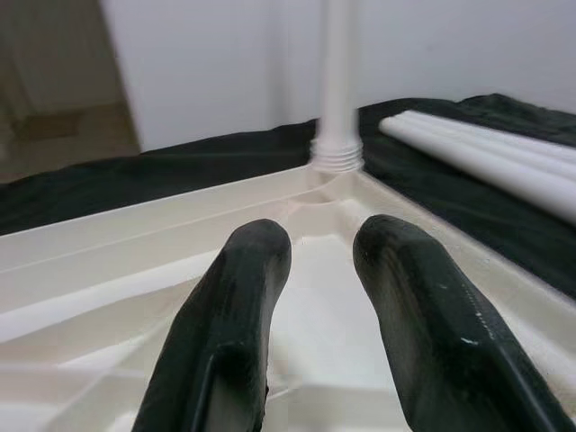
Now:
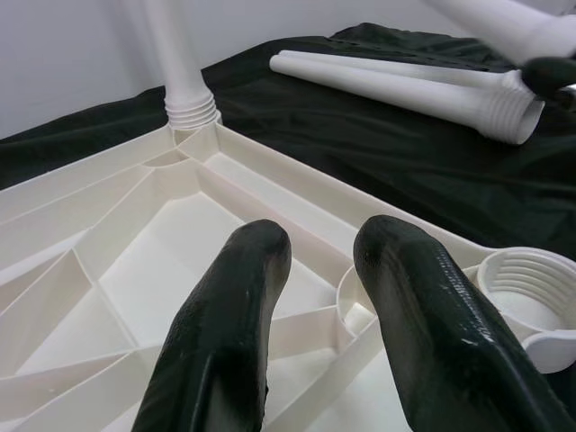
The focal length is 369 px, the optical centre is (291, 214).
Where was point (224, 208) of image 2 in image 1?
hidden
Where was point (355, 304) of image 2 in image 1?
hidden
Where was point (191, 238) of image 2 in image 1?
[327, 282]
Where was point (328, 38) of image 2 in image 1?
[456, 103]
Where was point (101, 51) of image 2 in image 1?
[252, 87]
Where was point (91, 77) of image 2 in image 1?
[237, 108]
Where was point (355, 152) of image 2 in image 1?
[500, 228]
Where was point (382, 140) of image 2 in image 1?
[531, 221]
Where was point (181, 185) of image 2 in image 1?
[318, 226]
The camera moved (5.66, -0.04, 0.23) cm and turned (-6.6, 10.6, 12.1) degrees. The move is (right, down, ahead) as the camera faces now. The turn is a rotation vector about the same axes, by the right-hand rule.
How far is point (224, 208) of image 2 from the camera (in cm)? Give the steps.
Same point in image 1: hidden, so can't triangulate
Estimated depth ≈ 29.7 cm
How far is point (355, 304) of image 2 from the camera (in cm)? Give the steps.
Same point in image 1: hidden, so can't triangulate
Estimated depth ≈ 19.8 cm
